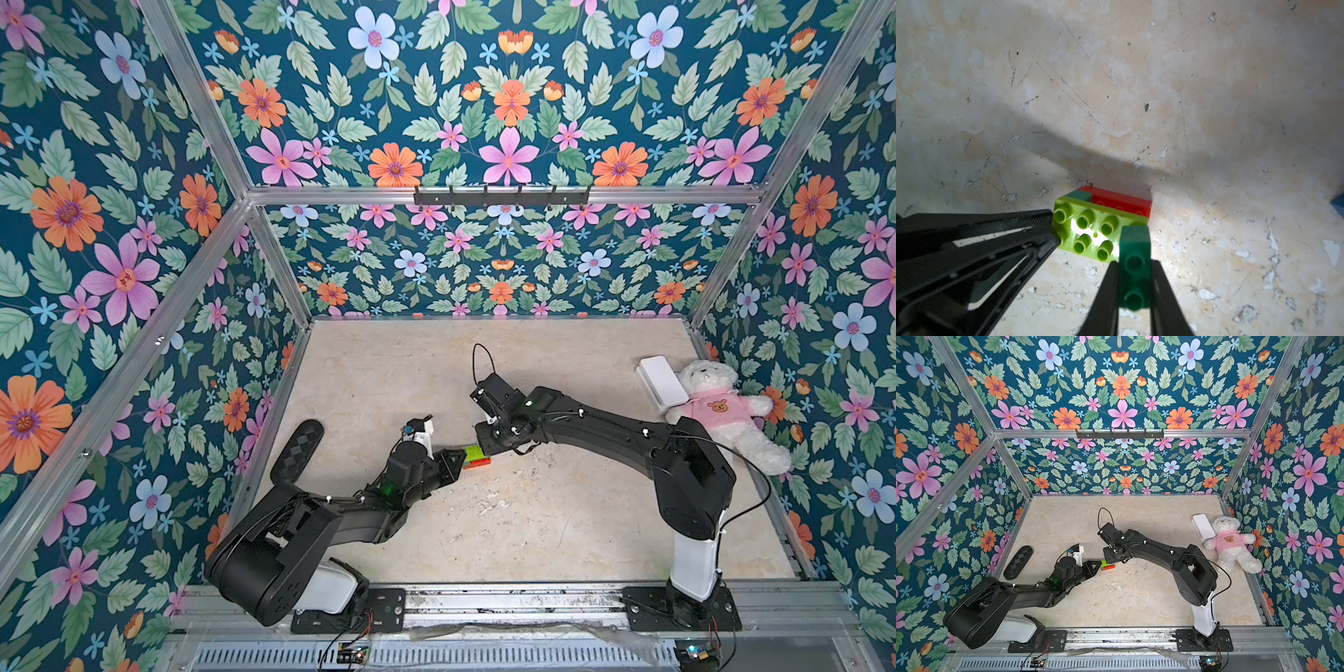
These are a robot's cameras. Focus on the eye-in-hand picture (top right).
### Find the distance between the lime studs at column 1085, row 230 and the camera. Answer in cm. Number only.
12.5

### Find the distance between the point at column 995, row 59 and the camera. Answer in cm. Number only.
18.3

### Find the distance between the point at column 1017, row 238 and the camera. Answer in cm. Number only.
10.9

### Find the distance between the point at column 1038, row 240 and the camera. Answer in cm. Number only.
11.5

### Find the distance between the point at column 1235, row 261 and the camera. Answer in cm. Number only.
15.1

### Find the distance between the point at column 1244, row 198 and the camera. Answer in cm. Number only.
14.5

